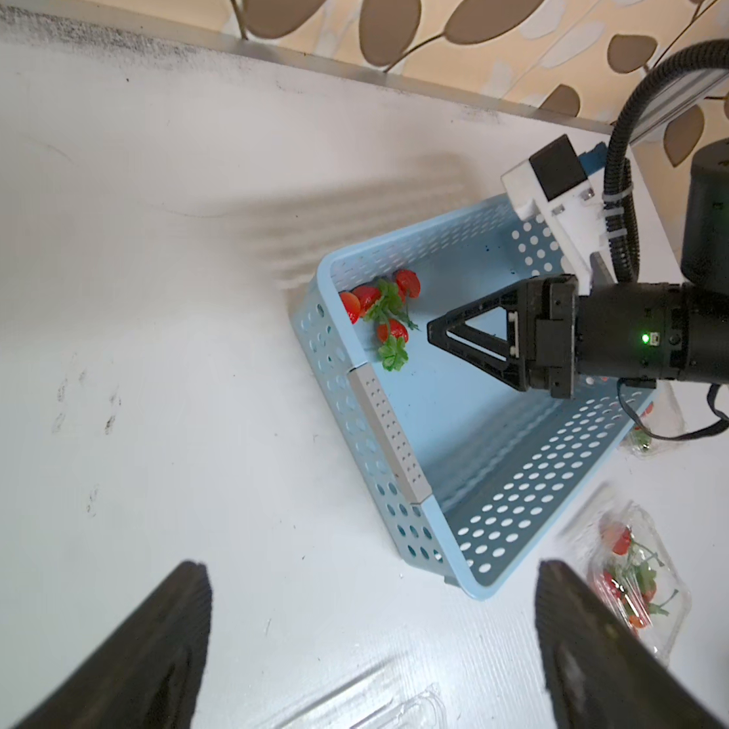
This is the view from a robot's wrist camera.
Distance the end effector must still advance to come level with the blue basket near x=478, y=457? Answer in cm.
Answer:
22.9 centimeters
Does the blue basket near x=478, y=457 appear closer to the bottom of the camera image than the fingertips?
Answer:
no
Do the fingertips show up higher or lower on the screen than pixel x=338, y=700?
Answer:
higher
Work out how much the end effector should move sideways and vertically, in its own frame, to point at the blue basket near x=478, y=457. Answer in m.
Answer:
right by 0.090 meters, down by 0.172 meters
